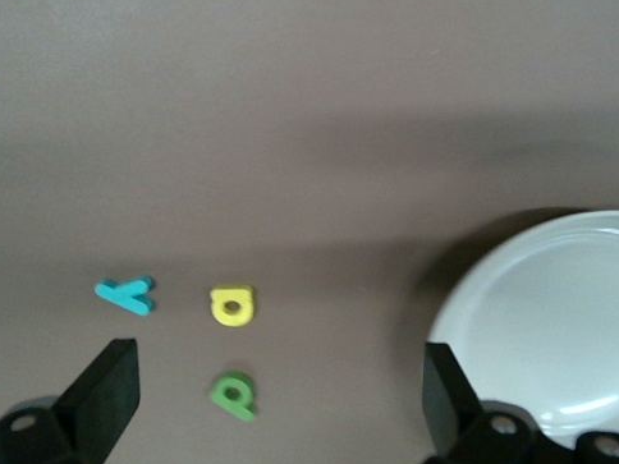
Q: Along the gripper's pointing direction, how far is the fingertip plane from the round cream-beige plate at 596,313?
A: Approx. 13.5 cm.
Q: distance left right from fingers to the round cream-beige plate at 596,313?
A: Right 18.5 cm.
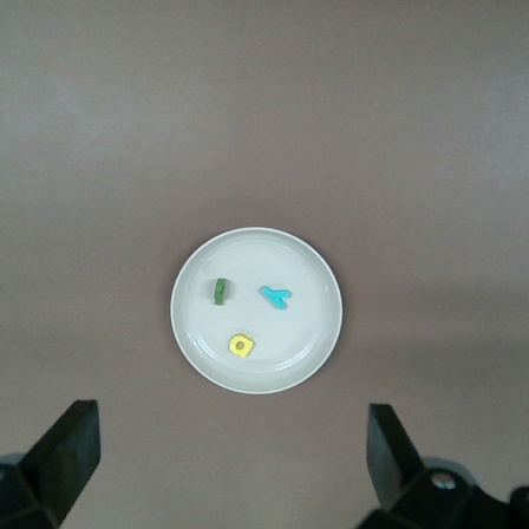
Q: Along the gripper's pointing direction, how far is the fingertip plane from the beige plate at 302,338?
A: Approx. 37.8 cm.
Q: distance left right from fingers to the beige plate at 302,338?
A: Right 5.7 cm.
